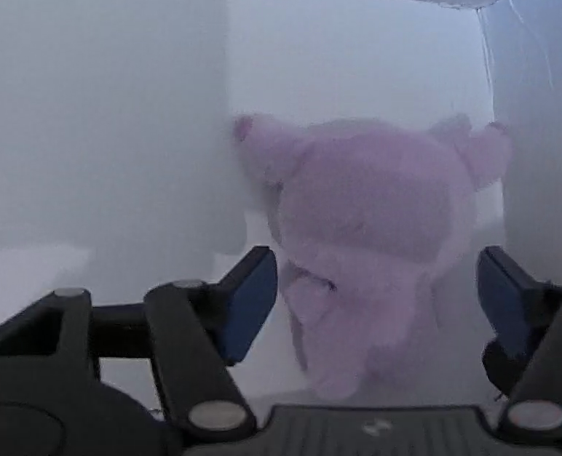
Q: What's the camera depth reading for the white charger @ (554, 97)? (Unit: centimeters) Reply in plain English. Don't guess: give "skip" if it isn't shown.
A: skip
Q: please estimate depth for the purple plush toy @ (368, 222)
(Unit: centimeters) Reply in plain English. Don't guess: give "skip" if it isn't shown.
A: It's roughly 20.0 centimetres from the lens.
